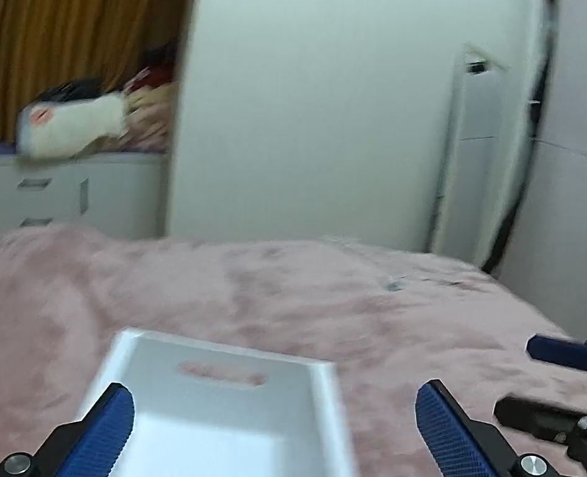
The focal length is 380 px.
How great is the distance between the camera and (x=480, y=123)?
1.706 m

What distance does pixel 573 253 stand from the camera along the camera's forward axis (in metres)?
1.517

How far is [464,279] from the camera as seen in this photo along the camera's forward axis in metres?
0.860

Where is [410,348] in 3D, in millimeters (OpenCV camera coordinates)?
(184, 166, 553)

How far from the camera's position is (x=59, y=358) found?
325 millimetres

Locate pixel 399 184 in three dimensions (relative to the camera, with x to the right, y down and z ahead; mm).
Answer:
(457, -241, 1605)

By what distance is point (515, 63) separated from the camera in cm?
168.0

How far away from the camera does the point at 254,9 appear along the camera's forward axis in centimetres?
108.3

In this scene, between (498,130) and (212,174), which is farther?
(498,130)

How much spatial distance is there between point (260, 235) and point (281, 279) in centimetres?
73.7

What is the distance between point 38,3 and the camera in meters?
1.311

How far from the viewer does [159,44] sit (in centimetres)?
169.3

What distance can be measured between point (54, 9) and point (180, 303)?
1.848 m

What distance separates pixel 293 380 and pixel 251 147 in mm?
1045

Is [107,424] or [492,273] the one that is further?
[492,273]

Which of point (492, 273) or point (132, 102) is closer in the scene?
point (132, 102)

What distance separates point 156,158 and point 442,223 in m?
1.306

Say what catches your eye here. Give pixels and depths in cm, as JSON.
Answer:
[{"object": "white box", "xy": [330, 451], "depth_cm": 23.3}]
